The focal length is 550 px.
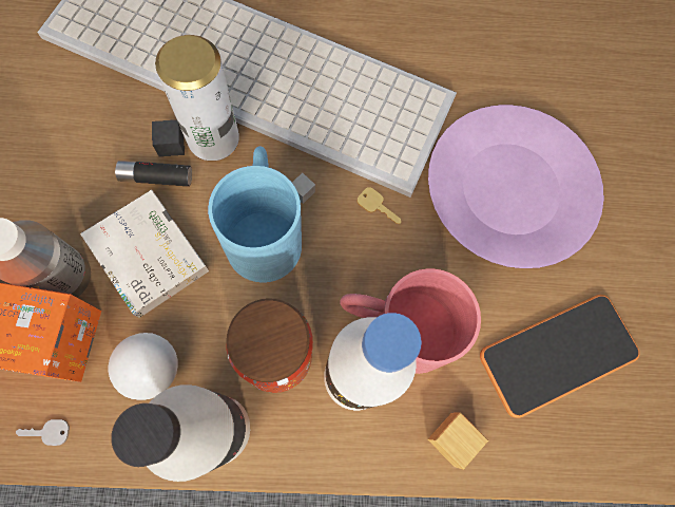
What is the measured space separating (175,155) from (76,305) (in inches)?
7.32

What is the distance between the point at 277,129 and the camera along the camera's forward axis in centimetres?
56.8

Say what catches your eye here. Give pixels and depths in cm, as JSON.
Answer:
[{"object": "cube", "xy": [168, 138], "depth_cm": 54.5}, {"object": "bottle", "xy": [368, 364], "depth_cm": 31.1}, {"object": "keyboard", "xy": [274, 79], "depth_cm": 58.2}, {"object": "key", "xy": [375, 204], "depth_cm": 56.1}]

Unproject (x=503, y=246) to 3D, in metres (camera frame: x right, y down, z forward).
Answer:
(0.164, -0.007, 0.545)

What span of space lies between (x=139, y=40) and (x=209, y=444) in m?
0.443

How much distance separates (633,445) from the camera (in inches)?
19.96

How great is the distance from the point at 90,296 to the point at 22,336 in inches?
3.54

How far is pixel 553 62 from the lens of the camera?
62.6 cm

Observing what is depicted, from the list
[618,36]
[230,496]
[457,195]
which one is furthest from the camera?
[230,496]

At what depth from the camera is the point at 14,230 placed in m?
0.417

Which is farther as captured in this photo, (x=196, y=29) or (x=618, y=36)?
(x=618, y=36)

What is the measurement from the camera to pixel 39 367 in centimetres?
43.0

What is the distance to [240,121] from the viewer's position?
0.575m

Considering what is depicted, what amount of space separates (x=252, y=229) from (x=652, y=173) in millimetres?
428

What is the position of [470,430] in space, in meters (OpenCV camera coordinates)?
(0.114, 0.151, 0.472)

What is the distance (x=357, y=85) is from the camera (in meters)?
0.585

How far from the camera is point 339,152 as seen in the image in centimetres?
56.3

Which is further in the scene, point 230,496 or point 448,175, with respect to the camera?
point 230,496
